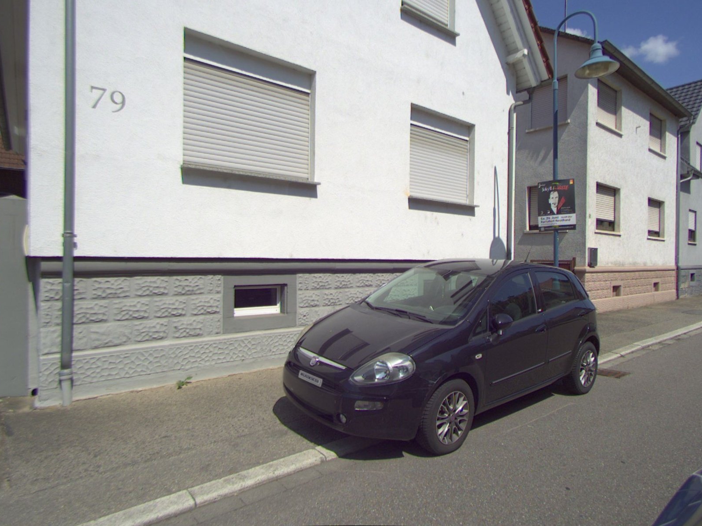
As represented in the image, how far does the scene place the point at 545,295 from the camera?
4474 millimetres

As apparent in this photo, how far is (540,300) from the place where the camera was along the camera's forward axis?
457cm

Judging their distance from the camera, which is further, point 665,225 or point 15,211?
point 665,225

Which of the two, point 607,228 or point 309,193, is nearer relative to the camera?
point 309,193

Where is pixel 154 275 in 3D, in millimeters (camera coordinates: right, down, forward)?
(-2122, 123, 4740)

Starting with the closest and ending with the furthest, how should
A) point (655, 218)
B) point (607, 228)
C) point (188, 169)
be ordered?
point (188, 169) < point (607, 228) < point (655, 218)

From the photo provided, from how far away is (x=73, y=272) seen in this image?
4.25m

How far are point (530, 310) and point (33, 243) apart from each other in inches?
190

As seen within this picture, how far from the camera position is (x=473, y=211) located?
810 centimetres

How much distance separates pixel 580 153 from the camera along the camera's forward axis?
37.8ft

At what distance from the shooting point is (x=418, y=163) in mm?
7350

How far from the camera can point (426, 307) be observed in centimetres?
549

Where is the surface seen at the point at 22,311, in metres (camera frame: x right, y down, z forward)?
(-3.21, 0.46, 4.32)

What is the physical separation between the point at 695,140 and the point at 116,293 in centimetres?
2169

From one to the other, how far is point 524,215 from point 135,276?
11255 mm

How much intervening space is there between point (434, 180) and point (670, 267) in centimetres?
1302

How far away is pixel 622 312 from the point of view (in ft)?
38.0

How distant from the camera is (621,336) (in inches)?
332

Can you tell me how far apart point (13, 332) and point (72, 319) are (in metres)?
0.66

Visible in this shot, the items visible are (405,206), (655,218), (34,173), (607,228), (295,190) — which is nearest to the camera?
(34,173)

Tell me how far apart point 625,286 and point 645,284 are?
5.67 feet

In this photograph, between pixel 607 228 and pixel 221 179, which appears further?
pixel 607 228

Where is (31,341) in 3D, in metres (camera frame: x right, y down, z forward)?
(-3.15, 0.74, 4.36)
